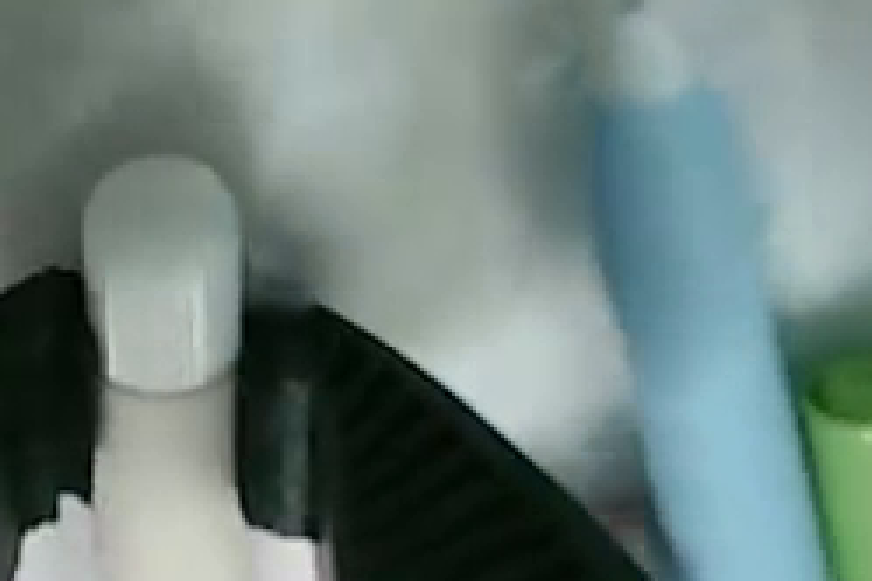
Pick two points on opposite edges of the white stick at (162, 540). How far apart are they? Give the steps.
Actual size ≈ 1.3 cm
Endpoints: (101, 543), (248, 537)
Apparent size = √((248 - 101)² + (543 - 537)²) = 147 px
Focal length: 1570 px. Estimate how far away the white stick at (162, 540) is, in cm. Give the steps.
Distance from the camera = focal length · actual size / apparent size = 1570 · 1.3 / 147 = 13.9 cm
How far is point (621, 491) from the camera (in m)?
0.148
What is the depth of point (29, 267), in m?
0.142
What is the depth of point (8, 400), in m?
0.116
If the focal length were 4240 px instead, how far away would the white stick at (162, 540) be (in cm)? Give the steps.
Distance from the camera = focal length · actual size / apparent size = 4240 · 1.3 / 147 = 37.5 cm
